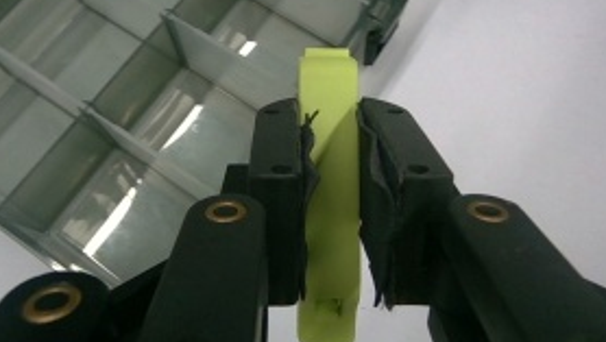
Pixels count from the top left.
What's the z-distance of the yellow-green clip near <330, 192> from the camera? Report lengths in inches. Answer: about 3.7 inches
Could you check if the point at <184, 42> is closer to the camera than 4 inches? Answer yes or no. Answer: no
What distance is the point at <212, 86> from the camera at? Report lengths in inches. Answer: about 8.7 inches
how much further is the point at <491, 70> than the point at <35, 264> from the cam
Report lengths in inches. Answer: about 1.5 inches
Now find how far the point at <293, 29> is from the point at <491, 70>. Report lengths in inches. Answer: about 3.9 inches
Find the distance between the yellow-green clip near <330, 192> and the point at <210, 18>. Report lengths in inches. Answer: about 5.9 inches
